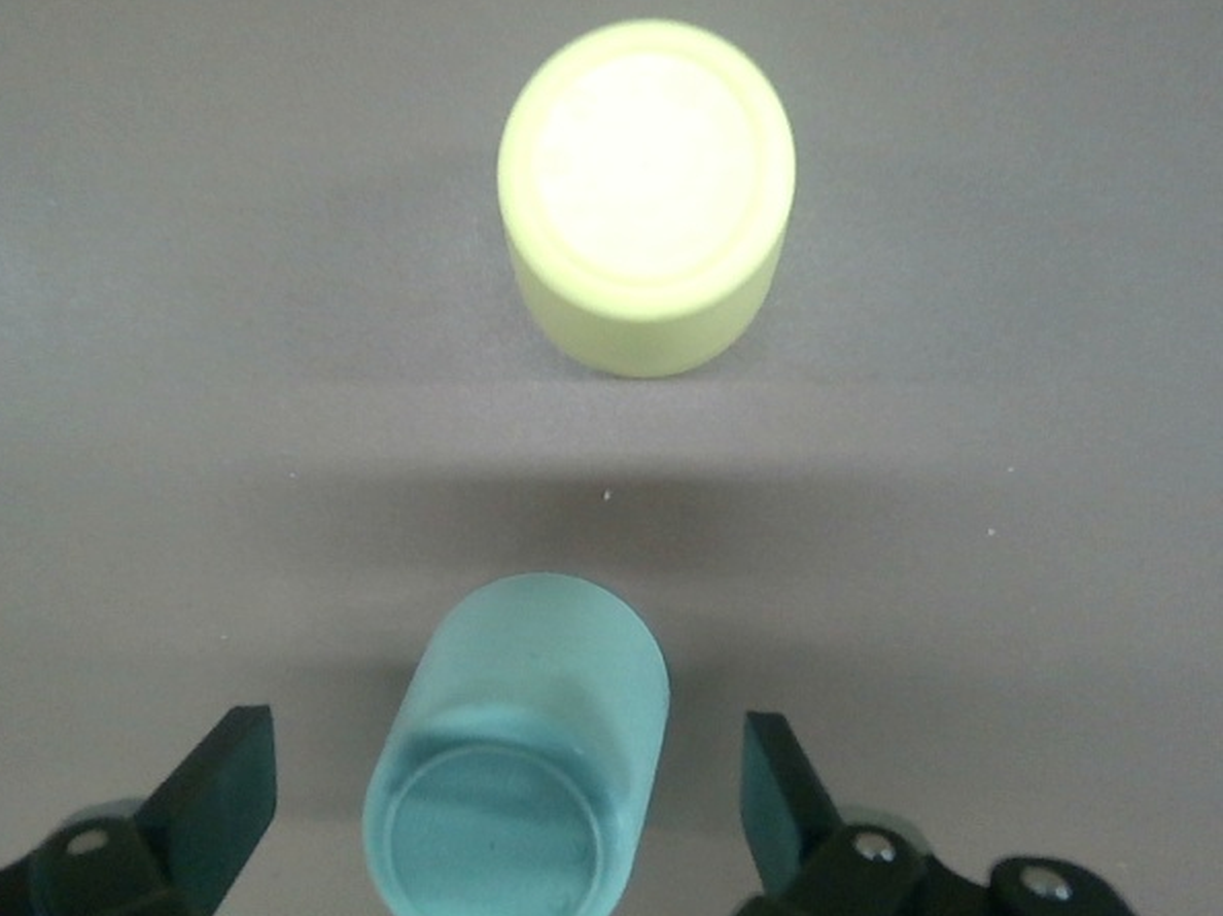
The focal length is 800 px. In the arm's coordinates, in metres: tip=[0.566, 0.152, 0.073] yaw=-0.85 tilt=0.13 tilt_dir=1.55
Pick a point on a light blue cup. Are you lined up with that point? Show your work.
Light blue cup: pixel (515, 768)
Going straight down, the gripper lands at: (516, 731)
Error right in the picture ≈ 0.002 m
Error up in the picture ≈ -0.003 m
Picture right, in the arm's axes = (cos(yaw), sin(yaw)) = (cos(-0.85), sin(-0.85)) = (0.660, -0.751)
Picture up, in the arm's axes = (-sin(yaw), cos(yaw)) = (0.751, 0.660)
Move = error right × picture right + error up × picture up = 0.002 × (0.660, -0.751) + (-0.003) × (0.751, 0.660) = (-0.001, -0.003) m
New position = tip + move = (0.566, 0.152) + (-0.001, -0.003) = (0.565, 0.149) m
Length of the move = √((-0.001)² + (-0.003)²) = 0.003 m
Lined up (within 0.02 m)? 0.003 < 0.02, so yes
